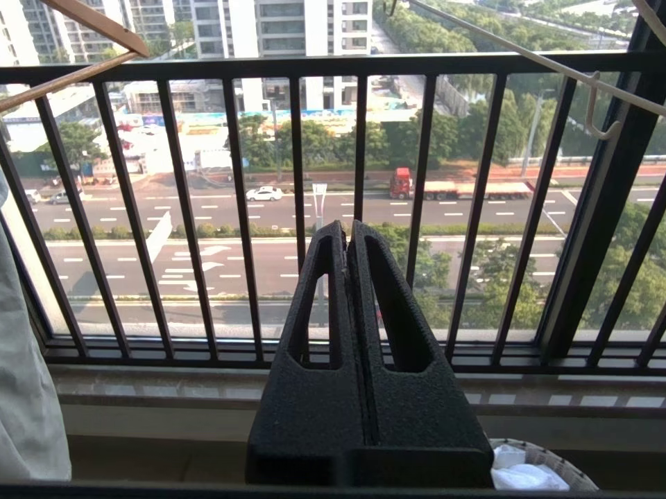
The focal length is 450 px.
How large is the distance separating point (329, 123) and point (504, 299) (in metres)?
0.653

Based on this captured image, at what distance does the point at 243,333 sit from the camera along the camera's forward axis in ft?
4.198

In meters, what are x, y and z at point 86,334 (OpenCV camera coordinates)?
(-0.740, 0.254, 1.307)

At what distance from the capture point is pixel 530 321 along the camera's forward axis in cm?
127.1

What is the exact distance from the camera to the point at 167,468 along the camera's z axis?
1.330 meters

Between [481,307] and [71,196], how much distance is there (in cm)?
103.9

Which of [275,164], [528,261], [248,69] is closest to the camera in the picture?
[248,69]

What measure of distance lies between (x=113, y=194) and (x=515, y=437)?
124.8 cm

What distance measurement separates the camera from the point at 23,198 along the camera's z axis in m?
0.984

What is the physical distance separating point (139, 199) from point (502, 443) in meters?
0.997

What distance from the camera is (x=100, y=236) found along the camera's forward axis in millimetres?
1080

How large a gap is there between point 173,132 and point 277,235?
0.329 m

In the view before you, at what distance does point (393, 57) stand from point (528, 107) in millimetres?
297

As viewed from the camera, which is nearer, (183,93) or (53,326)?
(183,93)

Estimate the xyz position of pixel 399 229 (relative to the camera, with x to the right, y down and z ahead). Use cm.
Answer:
(15.1, -4.8, 106.5)

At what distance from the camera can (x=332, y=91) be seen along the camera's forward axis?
0.887 metres

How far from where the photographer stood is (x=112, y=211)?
1.038m

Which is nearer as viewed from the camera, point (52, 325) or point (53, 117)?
point (53, 117)

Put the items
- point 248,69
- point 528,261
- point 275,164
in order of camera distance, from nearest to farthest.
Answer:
1. point 248,69
2. point 275,164
3. point 528,261

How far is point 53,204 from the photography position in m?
1.038

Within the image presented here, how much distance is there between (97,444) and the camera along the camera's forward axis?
1.364 m

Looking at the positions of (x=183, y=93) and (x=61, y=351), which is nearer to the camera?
(x=183, y=93)

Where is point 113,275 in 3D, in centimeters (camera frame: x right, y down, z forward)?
(-57.9, 6.8, 115.7)
